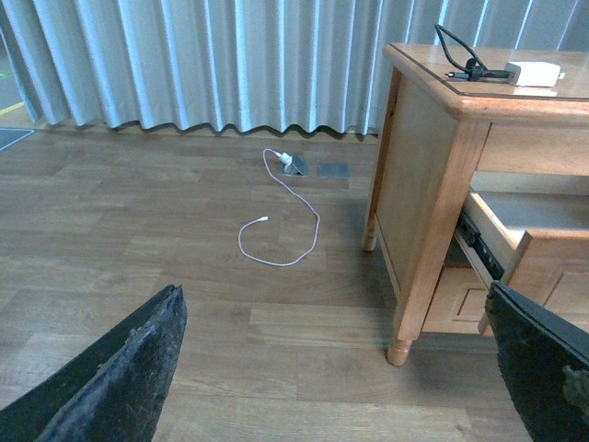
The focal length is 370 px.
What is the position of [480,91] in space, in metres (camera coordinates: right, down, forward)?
(0.208, -0.150, 0.406)

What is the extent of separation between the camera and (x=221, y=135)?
5.549 feet

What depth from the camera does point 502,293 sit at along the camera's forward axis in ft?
0.303

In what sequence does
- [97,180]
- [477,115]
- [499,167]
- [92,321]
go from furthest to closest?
[97,180] > [92,321] > [499,167] > [477,115]

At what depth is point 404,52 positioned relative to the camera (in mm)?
626

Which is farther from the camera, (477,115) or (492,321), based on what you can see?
(477,115)

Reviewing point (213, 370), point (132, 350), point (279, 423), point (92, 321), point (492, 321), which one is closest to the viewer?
point (132, 350)

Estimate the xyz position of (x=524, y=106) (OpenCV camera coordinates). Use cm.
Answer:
(25.0, -13.0, 39.5)

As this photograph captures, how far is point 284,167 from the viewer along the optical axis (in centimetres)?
143.3

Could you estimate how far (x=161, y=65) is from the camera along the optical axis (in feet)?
5.099

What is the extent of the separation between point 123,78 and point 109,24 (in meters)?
0.210

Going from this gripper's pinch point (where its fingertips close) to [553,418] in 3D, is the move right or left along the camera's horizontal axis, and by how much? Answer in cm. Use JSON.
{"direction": "right", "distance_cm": 4.4}

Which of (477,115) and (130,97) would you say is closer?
(477,115)

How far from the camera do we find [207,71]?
1.545 m

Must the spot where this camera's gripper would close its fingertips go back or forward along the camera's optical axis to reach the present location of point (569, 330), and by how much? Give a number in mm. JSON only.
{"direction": "back", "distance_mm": 25}

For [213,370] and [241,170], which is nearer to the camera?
[213,370]

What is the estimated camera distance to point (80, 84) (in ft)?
5.232

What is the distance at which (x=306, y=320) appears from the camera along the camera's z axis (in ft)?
2.634

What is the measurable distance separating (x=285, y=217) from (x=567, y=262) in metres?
0.837

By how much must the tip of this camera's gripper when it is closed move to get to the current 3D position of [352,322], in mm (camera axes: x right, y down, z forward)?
(119, 190, 698)

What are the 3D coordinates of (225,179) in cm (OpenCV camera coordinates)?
(-25.2, -17.0, 134.2)

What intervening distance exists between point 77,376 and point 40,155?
174.3 centimetres

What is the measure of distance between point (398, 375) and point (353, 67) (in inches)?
51.01

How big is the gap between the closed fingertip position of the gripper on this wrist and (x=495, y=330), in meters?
0.044

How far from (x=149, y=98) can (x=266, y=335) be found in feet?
4.321

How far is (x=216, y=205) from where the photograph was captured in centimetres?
118.7

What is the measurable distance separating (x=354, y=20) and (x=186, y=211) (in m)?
1.006
